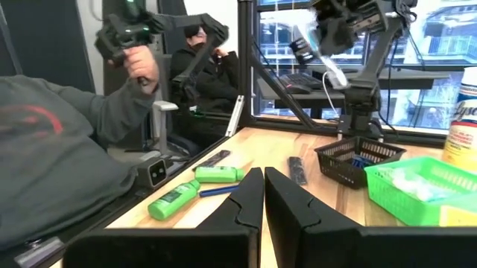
Operator: How wide is the green bottle at x=162, y=208 where the fingers would close on it (cm)? Round it. Leave out the unit.
Robot: 3
Operator: Okay, and how long is the green bottle at x=162, y=208 (cm)? Round it. Leave out the unit.
Robot: 10
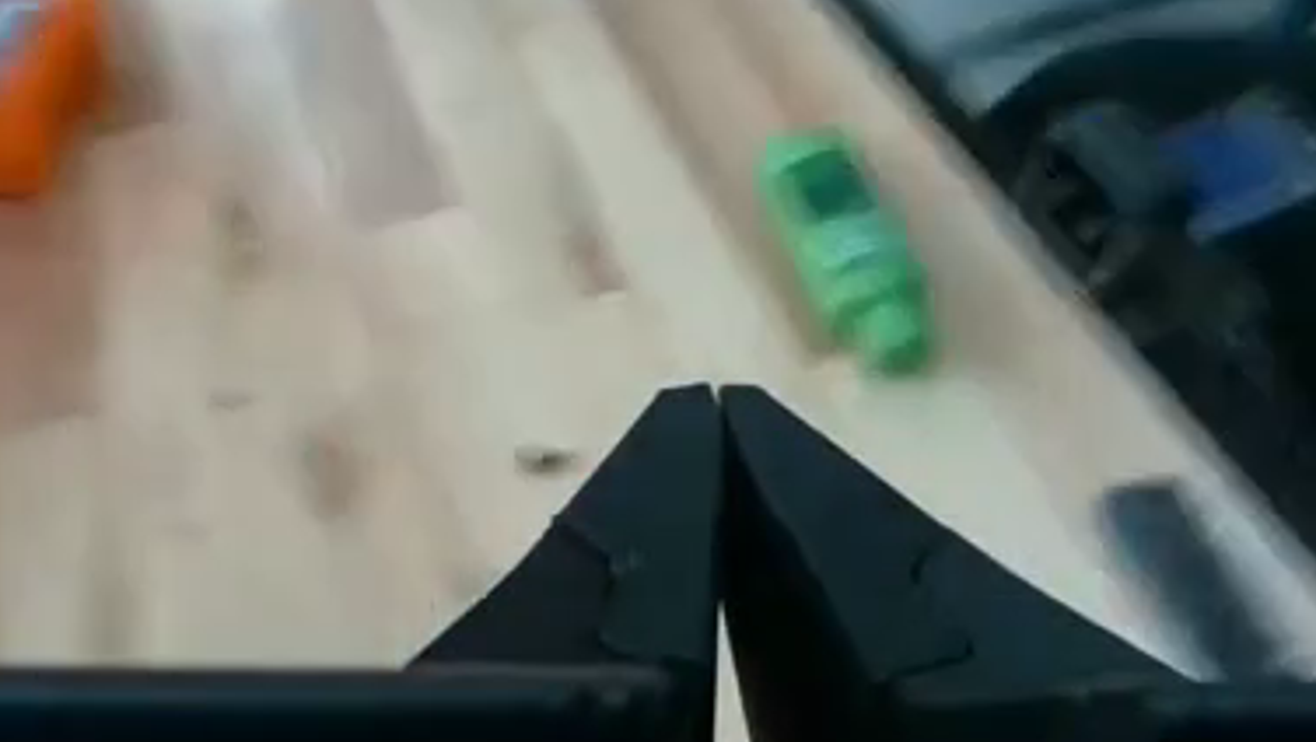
Operator: How wide is the green mini bottle at x=845, y=232 where the fingers would close on it (cm)? Round it. Leave out the unit.
Robot: 4
